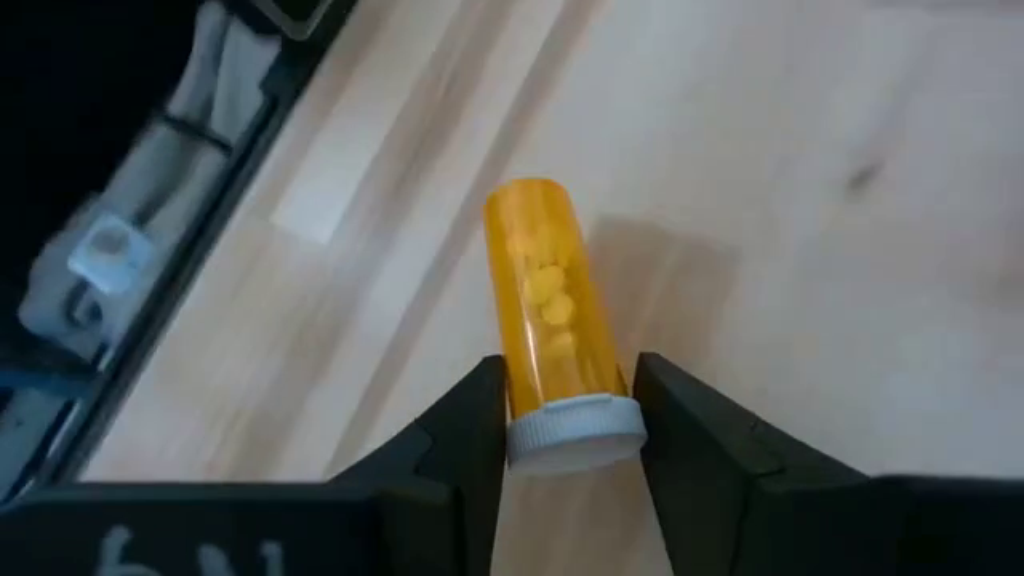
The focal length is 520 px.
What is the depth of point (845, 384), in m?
0.106
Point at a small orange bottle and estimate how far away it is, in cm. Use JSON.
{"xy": [578, 431], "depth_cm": 8.6}
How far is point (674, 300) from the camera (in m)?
0.125
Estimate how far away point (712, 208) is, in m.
0.129
